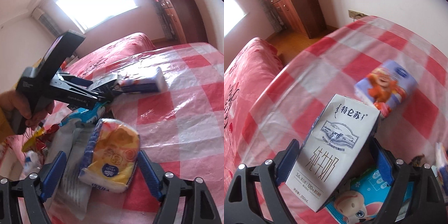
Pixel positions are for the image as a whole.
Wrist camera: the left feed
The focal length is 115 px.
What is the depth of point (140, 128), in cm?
15.0
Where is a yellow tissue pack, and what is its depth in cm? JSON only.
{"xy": [111, 157], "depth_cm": 11.4}
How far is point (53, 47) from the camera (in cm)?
12.3
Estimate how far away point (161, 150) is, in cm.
11.5
